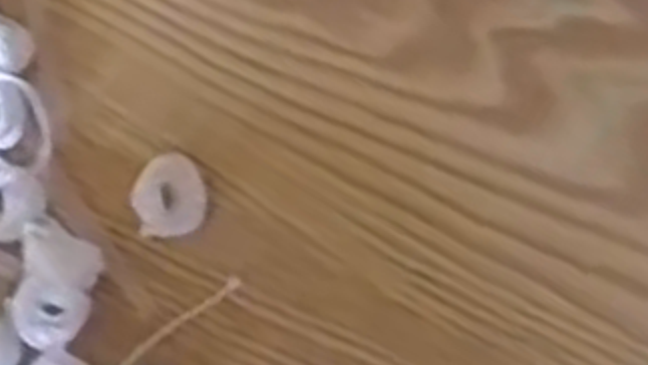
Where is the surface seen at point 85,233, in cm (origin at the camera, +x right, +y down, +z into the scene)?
(-6.8, 1.4, 38.7)

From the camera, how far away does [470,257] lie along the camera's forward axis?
0.38 metres

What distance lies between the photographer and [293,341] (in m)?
0.38

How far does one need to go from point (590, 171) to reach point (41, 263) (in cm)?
15.3

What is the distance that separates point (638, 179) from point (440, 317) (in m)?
0.07

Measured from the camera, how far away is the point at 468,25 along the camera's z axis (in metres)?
0.39

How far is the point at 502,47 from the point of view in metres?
0.39

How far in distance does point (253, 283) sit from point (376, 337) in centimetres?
3.7

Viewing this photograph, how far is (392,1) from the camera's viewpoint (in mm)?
394

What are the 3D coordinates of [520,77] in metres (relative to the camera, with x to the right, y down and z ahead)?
(0.057, -0.030, 0.386)

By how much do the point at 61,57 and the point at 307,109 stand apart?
7.5 cm

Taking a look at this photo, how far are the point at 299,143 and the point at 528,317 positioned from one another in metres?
0.08

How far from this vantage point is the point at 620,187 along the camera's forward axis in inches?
14.76

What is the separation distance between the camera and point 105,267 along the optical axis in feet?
1.25

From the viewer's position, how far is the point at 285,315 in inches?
14.83

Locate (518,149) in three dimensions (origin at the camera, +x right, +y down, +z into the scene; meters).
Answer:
(0.055, -0.009, 0.381)

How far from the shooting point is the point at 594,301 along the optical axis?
0.37 metres

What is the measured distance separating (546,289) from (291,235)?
0.237 ft
